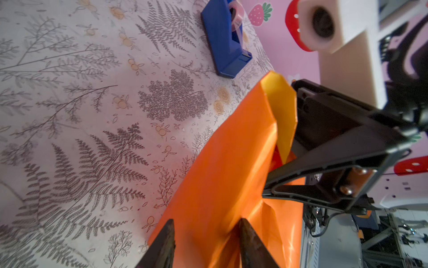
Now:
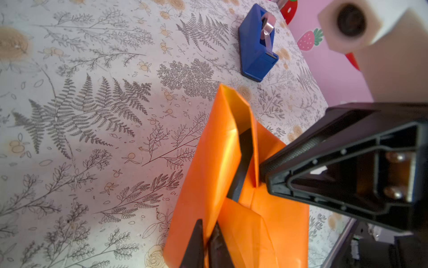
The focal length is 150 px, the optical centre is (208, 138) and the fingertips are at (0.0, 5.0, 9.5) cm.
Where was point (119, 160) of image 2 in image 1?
[140, 232]
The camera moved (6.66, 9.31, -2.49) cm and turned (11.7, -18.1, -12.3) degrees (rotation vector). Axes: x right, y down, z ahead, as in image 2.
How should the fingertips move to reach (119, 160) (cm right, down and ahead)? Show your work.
In image 1: (140, 232)
Lens distortion: small
Without the rotation = (140, 232) rotated by (-11.7, 18.1, 12.3) degrees = (164, 253)
Parallax in y = 253 - 160 = 93 px
Pixels from centre = 253 - 138 = 115 px
Depth = (focal length * move down - pixels from centre * move ahead) / parallax = (150 * 9.31 - 115 * (-2.49)) / 93 = (1396.5 - (-286.35)) / 93 = 1682.85 / 93 = 18.1 cm
Right of the camera ≈ -10.8 cm
Down from the camera ≈ 2.4 cm
Offset = (right, down, depth) - fingertips = (-10.8, 2.4, 18.1) - (0.0, 5.0, 9.5) = (-10.8, -2.6, 8.6) cm
Is that point where the fingertips would close? no
